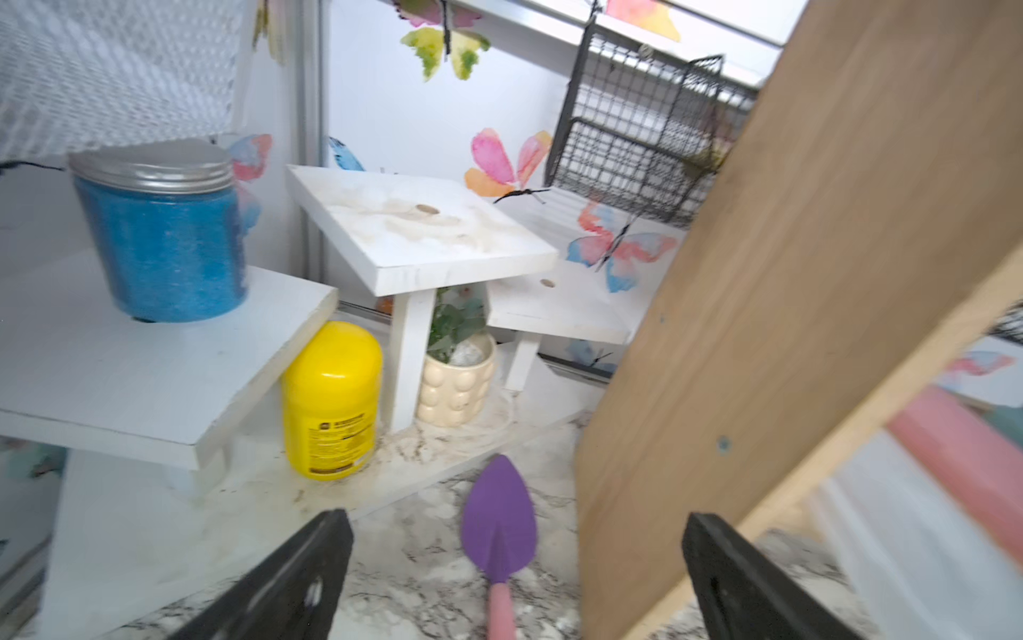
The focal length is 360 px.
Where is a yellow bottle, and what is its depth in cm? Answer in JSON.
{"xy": [332, 378], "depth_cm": 25.5}
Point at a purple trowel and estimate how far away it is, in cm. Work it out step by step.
Location: (498, 518)
Endpoints: (463, 547), (535, 547)
Apparent size = 535 - 463 = 72 px
True size ≈ 6.5 cm
Distance from the camera = focal length * true size / apparent size = 360 * 6.5 / 72 = 32.5 cm
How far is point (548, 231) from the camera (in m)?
0.497
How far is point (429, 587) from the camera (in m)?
0.283
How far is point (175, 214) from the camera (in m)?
0.182
